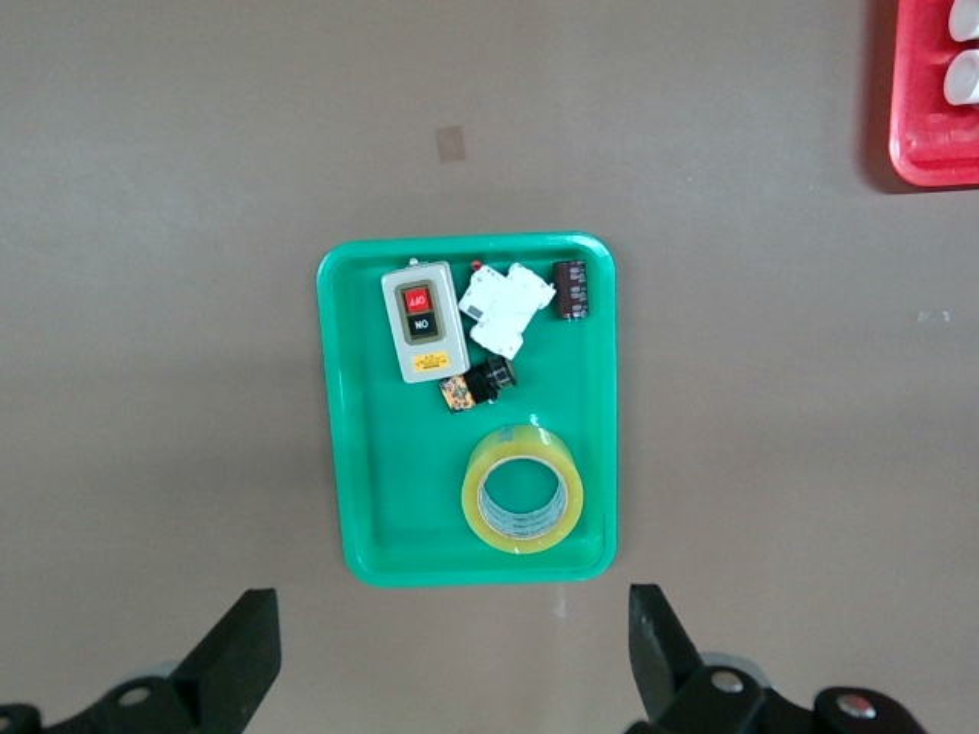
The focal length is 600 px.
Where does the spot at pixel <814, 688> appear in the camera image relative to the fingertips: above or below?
below
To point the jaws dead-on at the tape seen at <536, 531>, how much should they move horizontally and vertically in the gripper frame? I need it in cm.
right 4.9 centimeters / down 12.0 centimeters
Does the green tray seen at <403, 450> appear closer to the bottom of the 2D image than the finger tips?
no
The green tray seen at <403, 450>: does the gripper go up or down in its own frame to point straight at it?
down
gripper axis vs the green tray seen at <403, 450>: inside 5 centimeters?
no
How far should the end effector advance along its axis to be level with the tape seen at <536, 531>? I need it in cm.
around 38.4 centimeters
